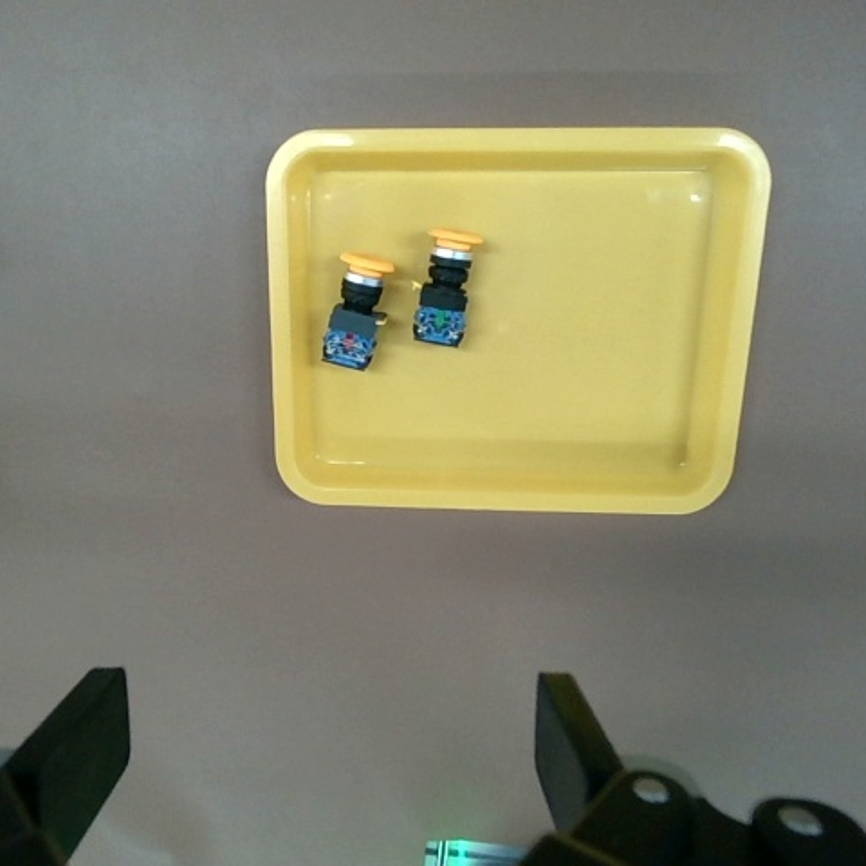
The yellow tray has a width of 33.4 cm.
